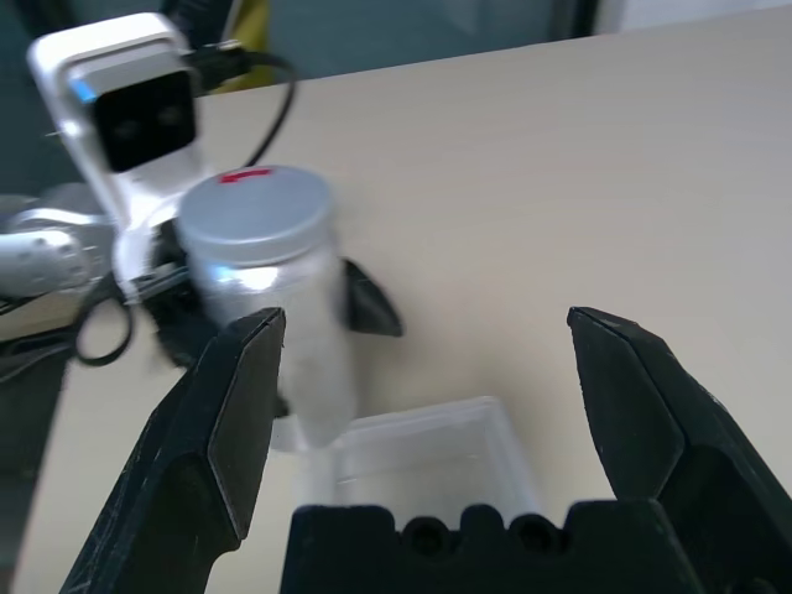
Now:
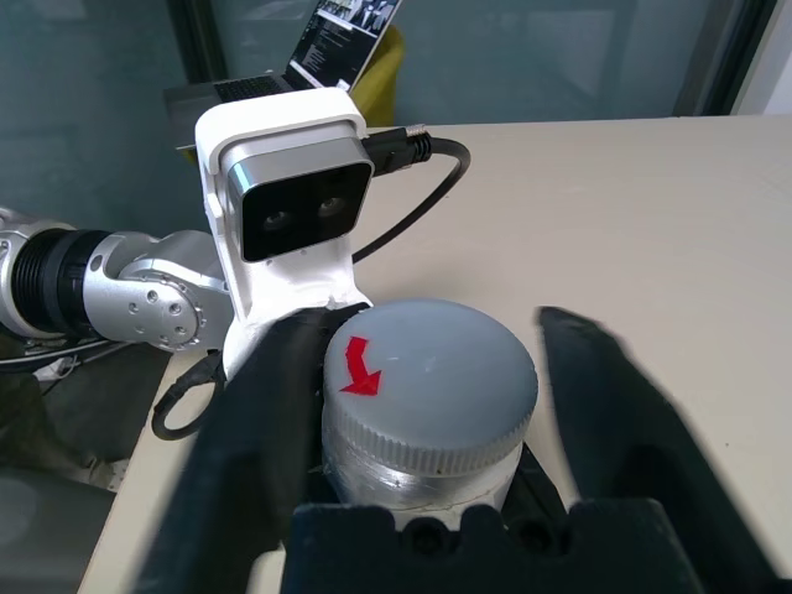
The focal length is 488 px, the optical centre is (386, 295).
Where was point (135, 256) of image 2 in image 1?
[16, 211]
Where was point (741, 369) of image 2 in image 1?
[588, 247]
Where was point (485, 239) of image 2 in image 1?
[372, 173]
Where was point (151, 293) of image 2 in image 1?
[40, 241]
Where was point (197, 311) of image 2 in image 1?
[88, 249]
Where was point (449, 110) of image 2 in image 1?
[337, 62]
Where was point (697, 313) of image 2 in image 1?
[554, 209]
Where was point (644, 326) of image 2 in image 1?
[511, 225]
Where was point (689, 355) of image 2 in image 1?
[548, 243]
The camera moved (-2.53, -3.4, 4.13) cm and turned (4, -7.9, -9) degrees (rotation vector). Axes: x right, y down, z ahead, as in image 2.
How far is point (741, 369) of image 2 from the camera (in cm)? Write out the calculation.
Same point in image 1: (588, 247)
Lens distortion: too large to triangulate
Estimated depth ≈ 33.7 cm
